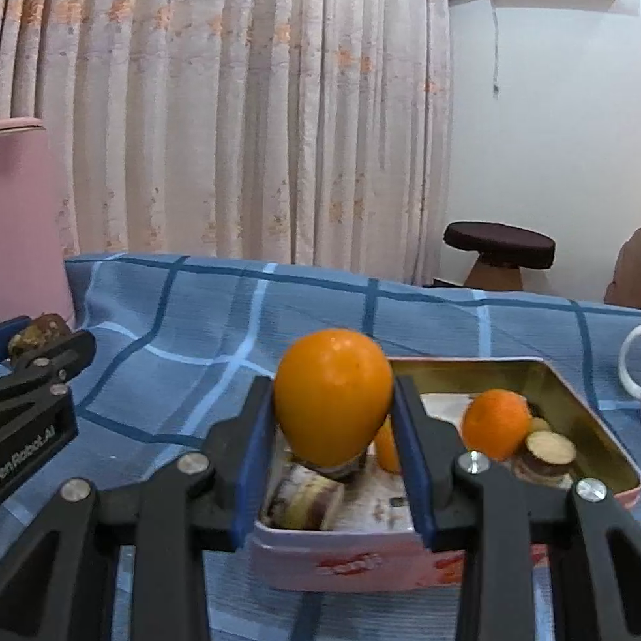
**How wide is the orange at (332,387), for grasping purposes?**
roughly 3.2 cm

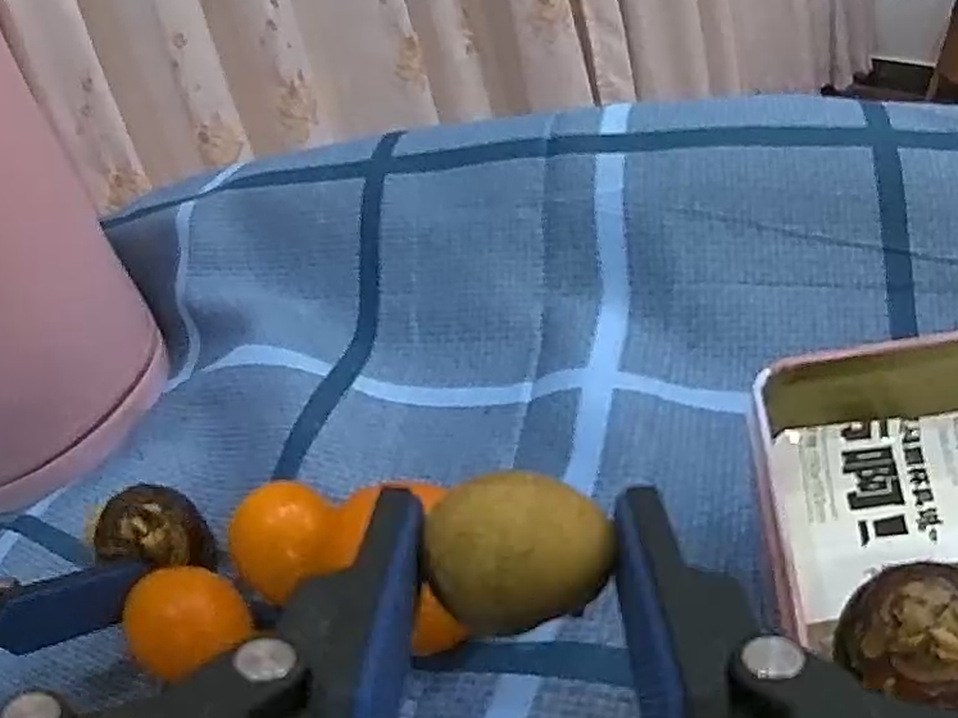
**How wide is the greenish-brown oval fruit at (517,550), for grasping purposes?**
roughly 2.8 cm

